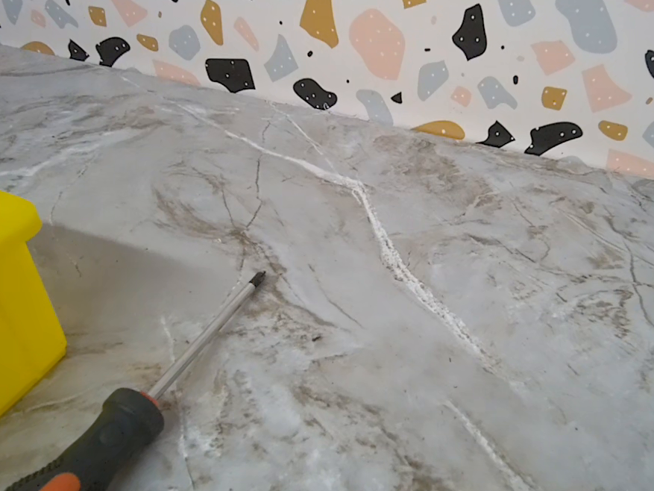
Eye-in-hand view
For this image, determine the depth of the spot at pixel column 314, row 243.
Roughly 338 mm from the viewpoint.

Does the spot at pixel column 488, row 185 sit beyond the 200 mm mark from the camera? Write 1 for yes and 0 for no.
1

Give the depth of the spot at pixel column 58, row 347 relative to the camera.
268 mm from the camera.

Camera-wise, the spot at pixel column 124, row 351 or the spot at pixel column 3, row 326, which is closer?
The spot at pixel column 3, row 326, by the look of it.

